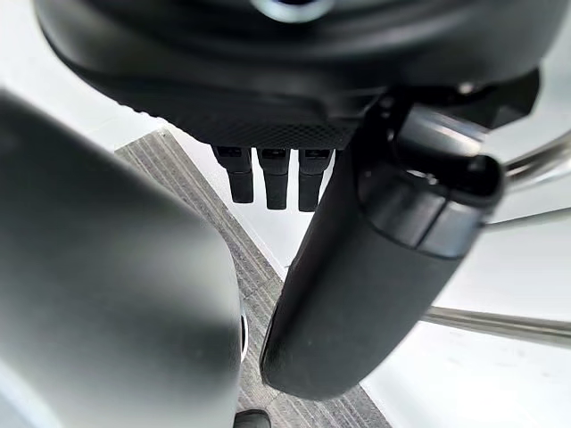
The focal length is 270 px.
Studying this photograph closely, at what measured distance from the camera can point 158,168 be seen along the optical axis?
2.042ft

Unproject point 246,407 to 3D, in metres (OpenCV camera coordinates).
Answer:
(-0.107, 0.381, 0.558)

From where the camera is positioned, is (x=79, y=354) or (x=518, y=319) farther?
(x=518, y=319)

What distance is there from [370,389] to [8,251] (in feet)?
2.289

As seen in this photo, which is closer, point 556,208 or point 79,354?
point 79,354

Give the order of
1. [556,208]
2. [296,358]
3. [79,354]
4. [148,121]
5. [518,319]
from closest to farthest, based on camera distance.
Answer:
[79,354]
[296,358]
[556,208]
[518,319]
[148,121]

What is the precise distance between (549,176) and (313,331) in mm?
117

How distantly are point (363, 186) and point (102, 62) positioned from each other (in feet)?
0.163

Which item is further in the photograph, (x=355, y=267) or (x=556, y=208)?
(x=556, y=208)

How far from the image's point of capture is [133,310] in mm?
60

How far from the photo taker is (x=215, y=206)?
0.635 m

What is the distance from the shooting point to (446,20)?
37 mm

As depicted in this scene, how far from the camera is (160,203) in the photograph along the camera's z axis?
8.0 centimetres

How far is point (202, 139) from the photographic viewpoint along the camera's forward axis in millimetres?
74

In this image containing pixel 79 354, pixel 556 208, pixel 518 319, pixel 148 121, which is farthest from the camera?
pixel 148 121

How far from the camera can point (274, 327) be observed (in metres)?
0.075

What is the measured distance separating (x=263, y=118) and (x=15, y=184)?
0.054m

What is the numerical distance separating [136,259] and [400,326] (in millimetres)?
66

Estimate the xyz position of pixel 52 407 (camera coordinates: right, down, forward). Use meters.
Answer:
(-0.046, 0.034, 0.048)

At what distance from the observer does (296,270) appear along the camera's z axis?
0.062 m

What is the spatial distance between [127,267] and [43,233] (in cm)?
1.7

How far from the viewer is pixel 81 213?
6.0 cm

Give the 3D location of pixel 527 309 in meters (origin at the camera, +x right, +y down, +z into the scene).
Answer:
(0.123, 0.044, 0.140)
